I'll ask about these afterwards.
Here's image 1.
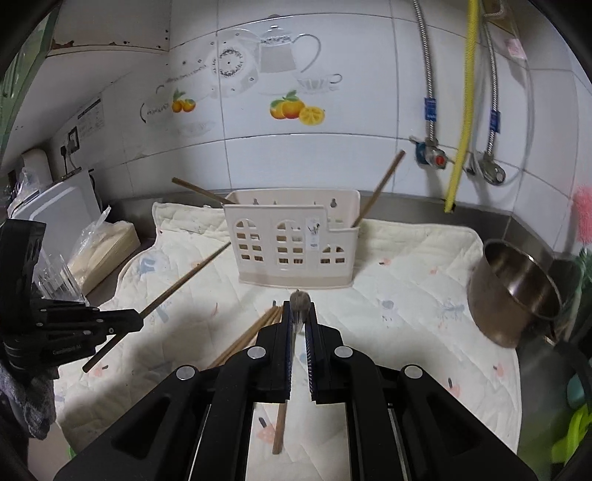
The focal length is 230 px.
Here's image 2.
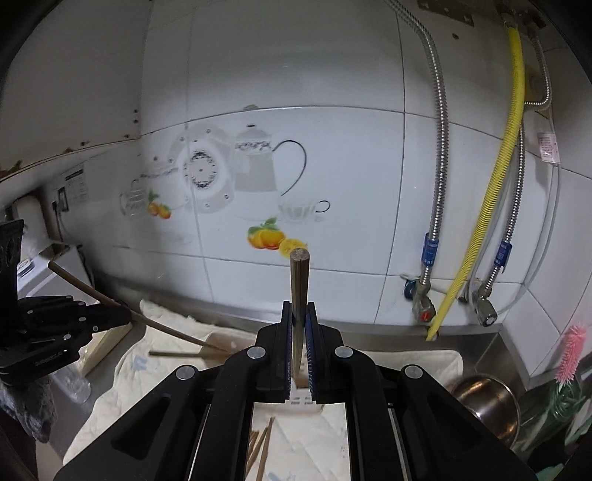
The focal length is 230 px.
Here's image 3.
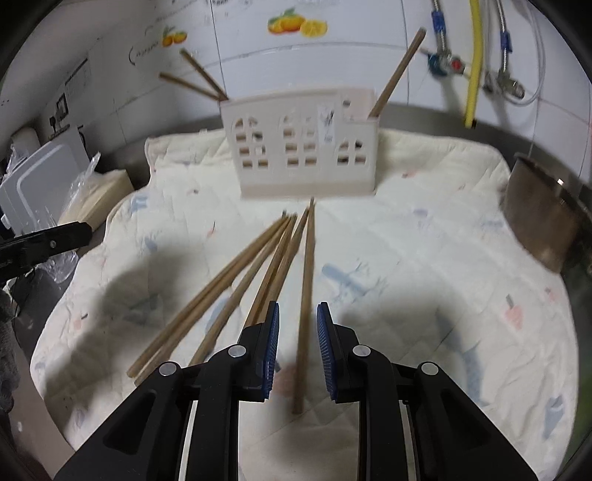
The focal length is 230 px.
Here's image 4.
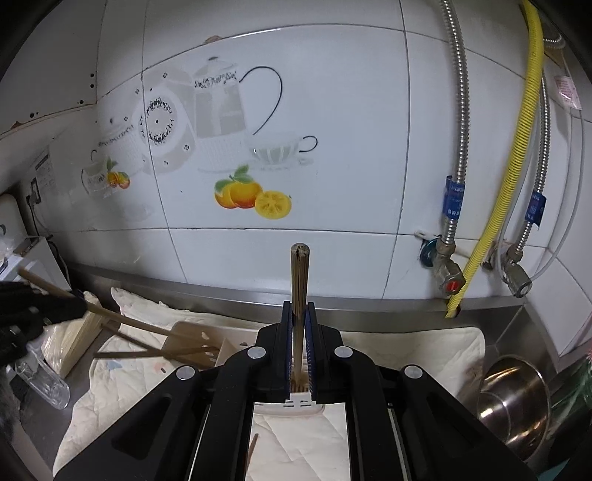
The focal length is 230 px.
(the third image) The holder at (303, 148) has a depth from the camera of 25.3 centimeters.
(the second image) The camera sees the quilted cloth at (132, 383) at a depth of 34.2 centimeters.
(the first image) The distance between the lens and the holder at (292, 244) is 32.1 centimeters.
